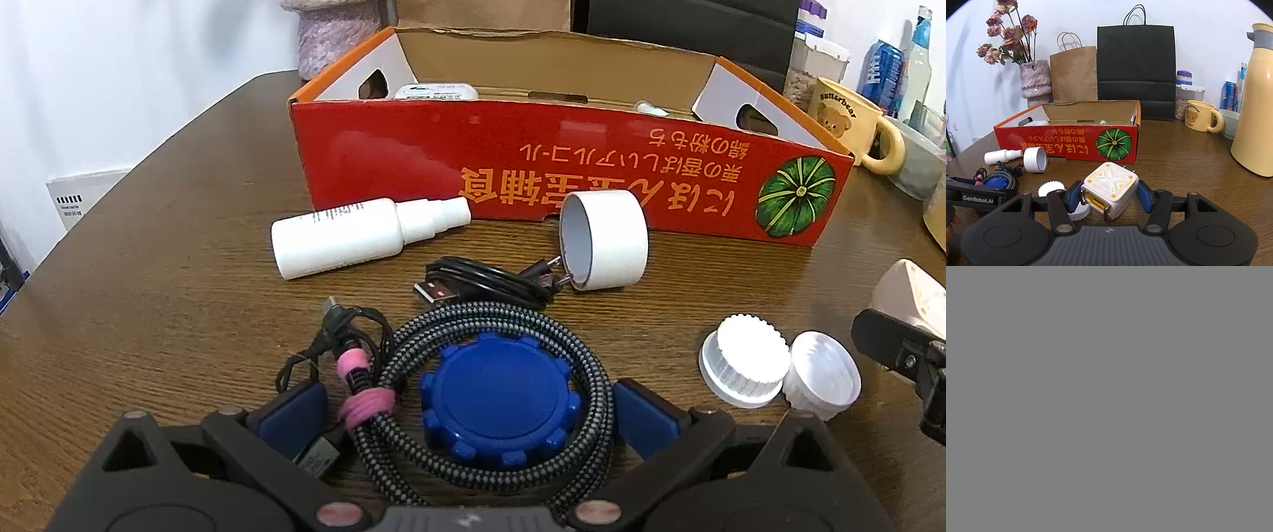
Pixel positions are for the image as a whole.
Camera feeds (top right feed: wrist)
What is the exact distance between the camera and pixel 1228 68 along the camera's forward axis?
0.431 metres

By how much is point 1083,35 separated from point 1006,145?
512 mm

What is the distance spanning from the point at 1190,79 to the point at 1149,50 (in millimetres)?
167

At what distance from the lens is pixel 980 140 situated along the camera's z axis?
16.31 inches

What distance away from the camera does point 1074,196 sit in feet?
0.333

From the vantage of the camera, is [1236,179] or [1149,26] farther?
[1149,26]

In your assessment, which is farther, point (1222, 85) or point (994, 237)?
point (1222, 85)

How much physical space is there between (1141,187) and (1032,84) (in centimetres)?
57.4

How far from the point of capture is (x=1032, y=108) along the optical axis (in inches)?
16.89

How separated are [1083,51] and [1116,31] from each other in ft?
0.505

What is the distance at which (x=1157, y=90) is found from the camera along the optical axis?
0.445m

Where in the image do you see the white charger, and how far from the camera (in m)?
[1110,189], 0.118 m

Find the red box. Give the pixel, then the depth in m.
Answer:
(1069, 141), 0.261 m

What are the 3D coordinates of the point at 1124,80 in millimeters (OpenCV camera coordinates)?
(47, -216, 453)

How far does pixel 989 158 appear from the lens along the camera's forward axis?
0.255 m

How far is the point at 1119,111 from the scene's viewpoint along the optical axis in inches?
17.68

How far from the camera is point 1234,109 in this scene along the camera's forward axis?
456 millimetres

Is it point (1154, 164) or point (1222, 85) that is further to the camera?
point (1222, 85)

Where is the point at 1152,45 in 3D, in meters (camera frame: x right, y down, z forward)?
(0.131, -0.318, 0.385)
